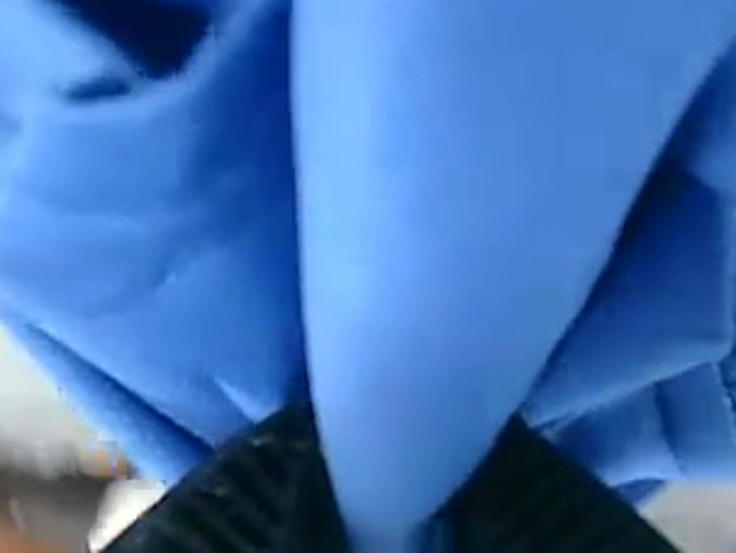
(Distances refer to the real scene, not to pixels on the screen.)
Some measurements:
direct distance the spot at pixel (673, 349)–the spot at pixel (695, 266) = 1.0 cm
greater camera distance (the spot at pixel (237, 546), the spot at pixel (198, 337)) = the spot at pixel (198, 337)
the spot at pixel (564, 542) distance from viewpoint = 10.4 cm
distance from camera to the spot at pixel (118, 305) = 13.7 cm
the spot at pixel (695, 266) depth estimate = 11.9 cm
depth at the spot at pixel (673, 349) = 12.1 cm
the spot at pixel (564, 542) → the spot at pixel (118, 305) length = 6.2 cm
